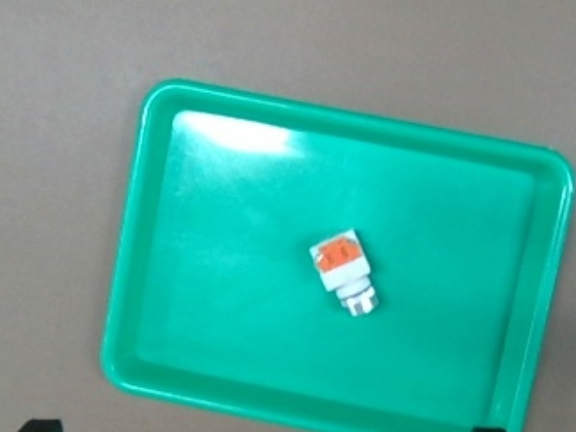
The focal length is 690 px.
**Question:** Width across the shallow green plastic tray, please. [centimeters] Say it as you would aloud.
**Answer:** Thirty-four centimetres

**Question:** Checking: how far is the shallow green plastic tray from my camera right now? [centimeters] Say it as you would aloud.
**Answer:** Fifty-seven centimetres

